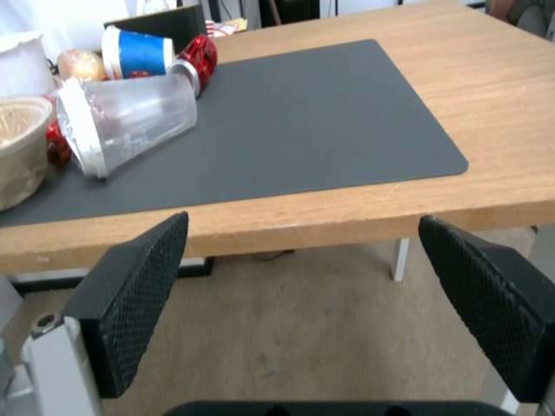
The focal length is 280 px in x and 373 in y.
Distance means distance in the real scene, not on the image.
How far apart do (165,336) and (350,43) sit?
0.957 m

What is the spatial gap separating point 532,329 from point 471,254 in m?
0.024

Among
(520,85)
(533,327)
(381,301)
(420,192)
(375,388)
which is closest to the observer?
(533,327)

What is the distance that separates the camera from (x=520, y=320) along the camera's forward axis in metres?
0.073

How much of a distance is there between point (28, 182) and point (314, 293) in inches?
36.08

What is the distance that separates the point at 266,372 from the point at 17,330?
106.9 cm

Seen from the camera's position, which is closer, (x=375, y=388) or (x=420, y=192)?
(x=420, y=192)

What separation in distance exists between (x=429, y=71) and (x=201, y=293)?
1.001 m

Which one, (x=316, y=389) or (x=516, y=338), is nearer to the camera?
(x=516, y=338)

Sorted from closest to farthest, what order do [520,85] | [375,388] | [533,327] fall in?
[533,327]
[520,85]
[375,388]

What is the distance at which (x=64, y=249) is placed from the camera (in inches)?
10.25

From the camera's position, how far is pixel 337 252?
1199mm

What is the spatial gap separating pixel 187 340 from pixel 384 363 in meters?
0.682

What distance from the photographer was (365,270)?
1.122 meters

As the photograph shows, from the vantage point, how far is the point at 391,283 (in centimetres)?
106.8

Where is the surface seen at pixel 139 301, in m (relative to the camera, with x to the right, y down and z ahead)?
(-0.039, 0.019, 0.078)

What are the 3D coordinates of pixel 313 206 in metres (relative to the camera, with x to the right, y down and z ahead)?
(0.029, -0.003, 0.243)

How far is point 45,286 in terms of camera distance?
4.069ft

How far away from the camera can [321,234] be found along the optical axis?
231mm

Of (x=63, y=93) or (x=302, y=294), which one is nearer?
(x=63, y=93)

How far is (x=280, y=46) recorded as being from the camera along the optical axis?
0.627 m

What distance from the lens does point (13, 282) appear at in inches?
48.04

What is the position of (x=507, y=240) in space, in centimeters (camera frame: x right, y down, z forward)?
(93.7, 8.8, 113.7)
